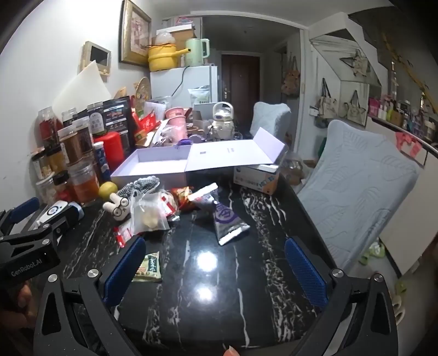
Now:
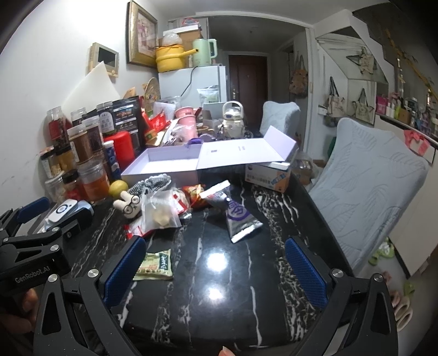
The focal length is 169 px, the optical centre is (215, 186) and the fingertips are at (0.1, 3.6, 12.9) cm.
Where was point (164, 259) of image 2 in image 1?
[153, 261]
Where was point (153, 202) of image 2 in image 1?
[142, 205]
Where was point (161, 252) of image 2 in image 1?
[150, 254]
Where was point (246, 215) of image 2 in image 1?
[234, 218]
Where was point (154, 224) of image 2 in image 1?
[143, 227]
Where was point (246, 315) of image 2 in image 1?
[234, 317]
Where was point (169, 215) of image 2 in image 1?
[158, 218]
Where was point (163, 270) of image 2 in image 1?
[152, 272]
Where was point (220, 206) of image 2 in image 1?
[208, 208]
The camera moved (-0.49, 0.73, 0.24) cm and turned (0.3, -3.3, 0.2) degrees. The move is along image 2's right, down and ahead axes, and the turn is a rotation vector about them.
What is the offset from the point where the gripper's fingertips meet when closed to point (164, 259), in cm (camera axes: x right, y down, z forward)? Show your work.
Same point in image 1: (153, 261)
Lens distortion: too large to triangulate
Depth by eye ≈ 24.9 cm
Right of the camera ≈ -8.4 cm
Down from the camera ≈ 11.9 cm
From the fingertips = (right, down, depth) - fingertips = (-8.4, 11.9, 24.9) - (0.1, 3.6, 12.9) = (-8.5, 8.3, 12.0) cm
Between the fingers? no
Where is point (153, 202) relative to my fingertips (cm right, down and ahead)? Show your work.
Same point in image 1: (142, 205)
Lens distortion: small
With the camera's turn undone = (142, 205) rotated by (-0.3, 3.3, -0.2) degrees = (153, 206)
Parallax in y = 206 - 202 = 4 px, too small to triangulate
Depth by eye ≈ 29.8 cm
Right of the camera ≈ -11.5 cm
Down from the camera ≈ 3.0 cm
From the fingertips = (right, down, depth) - fingertips = (-11.5, 3.0, 29.8) - (0.1, 3.6, 12.9) = (-11.6, -0.6, 16.9) cm
Between the fingers? no
